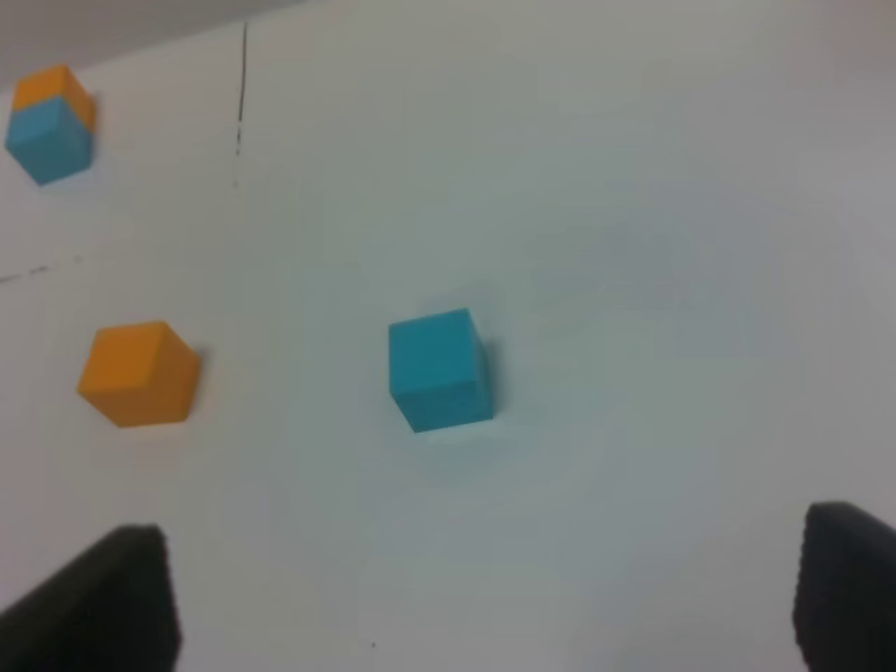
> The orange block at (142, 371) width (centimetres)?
The orange block at (142, 371): about 5.8 centimetres.
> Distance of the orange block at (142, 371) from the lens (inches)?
Estimated at 16.4 inches.
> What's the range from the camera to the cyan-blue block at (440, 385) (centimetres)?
Roughly 36.3 centimetres.
